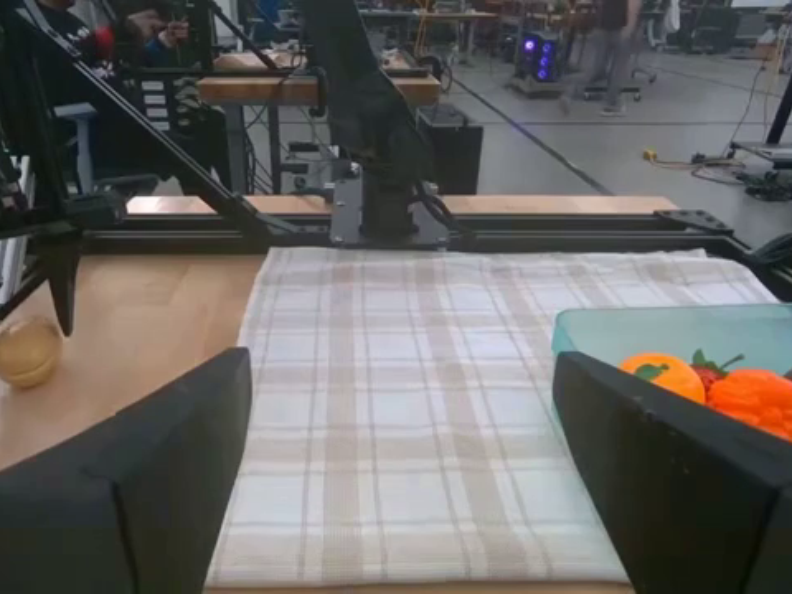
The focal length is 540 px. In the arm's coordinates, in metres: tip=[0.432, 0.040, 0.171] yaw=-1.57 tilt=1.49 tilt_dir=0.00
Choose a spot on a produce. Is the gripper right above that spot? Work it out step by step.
Produce: at (754, 395)
Spot straight below the gripper: below the picture
Gap right in the picture ≈ 0.224 m
Gap up in the picture ≈ 0.163 m
Picture right, in the arm's axes = (cos(yaw), sin(yaw)) = (cos(-1.57), sin(-1.57)) = (0.001, -1.000)
Picture up, in the arm's axes = (-sin(yaw), cos(yaw)) = (1.000, 0.001)
Move = gap right * picture right + gap up * picture up = 0.224 * (0.001, -1.000) + 0.163 * (1.000, 0.001) = (0.163, -0.224) m
Goal = tip + move = (0.432, 0.040) + (0.163, -0.224) = (0.595, -0.184) m
Distance to move = sqrt(0.163^2 + (-0.224)^2) = 0.277 m
Lined up (within 0.02 m)? 0.277 >= 0.02, so no
